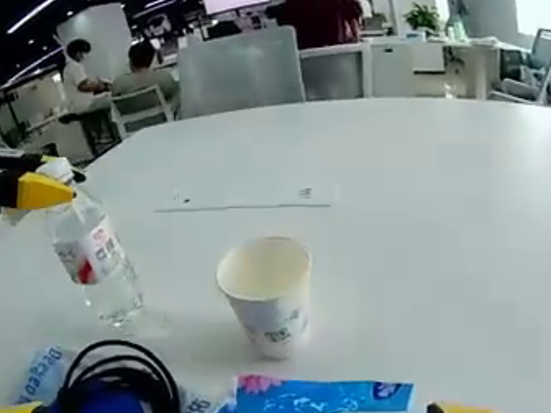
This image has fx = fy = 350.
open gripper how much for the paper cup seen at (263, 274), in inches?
2.3 in
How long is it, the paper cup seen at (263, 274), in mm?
97 mm
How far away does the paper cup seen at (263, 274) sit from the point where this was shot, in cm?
28.3 cm
